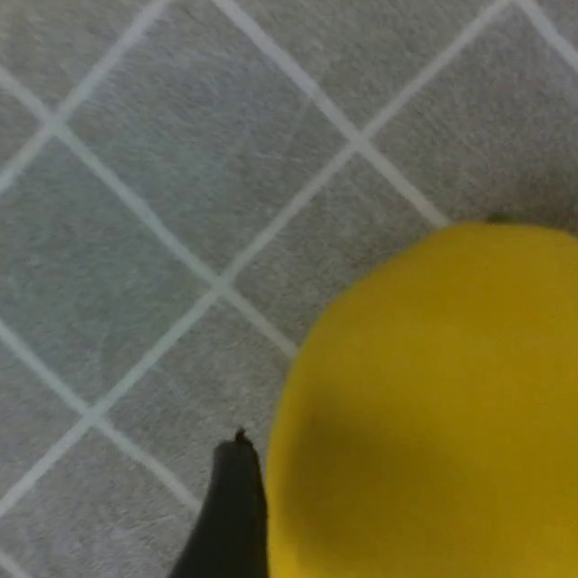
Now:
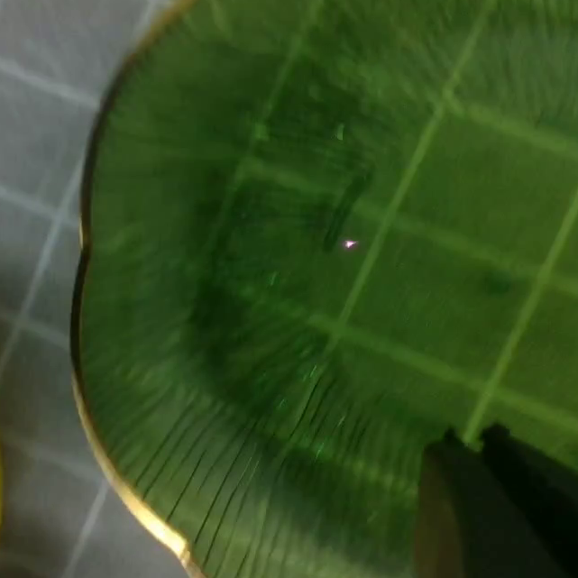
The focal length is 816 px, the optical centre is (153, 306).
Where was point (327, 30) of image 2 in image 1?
out of view
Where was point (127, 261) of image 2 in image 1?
out of view
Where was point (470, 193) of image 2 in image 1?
out of view
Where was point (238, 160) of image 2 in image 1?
out of view
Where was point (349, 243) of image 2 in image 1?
out of view
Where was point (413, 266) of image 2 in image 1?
out of view
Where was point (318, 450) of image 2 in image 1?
out of view
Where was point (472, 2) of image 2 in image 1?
out of view
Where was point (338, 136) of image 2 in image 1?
out of view
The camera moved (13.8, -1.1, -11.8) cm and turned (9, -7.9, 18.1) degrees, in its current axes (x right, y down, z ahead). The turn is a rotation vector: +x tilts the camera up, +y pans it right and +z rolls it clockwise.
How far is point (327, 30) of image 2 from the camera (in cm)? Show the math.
In image 1: out of view, so can't triangulate
Estimated depth ≈ 24.4 cm
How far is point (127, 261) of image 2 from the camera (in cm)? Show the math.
In image 1: out of view, so can't triangulate
Estimated depth ≈ 24.8 cm
